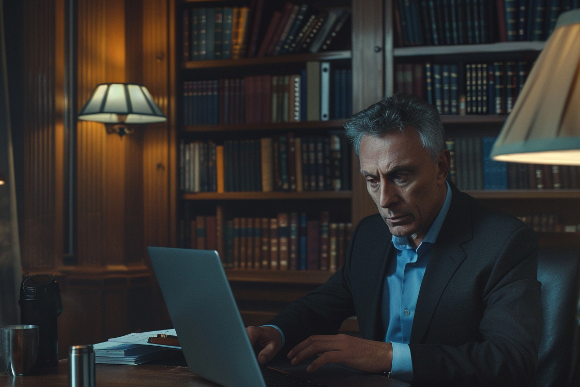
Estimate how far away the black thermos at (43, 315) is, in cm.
122.1
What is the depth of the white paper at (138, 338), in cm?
141.2
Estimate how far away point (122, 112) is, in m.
2.551
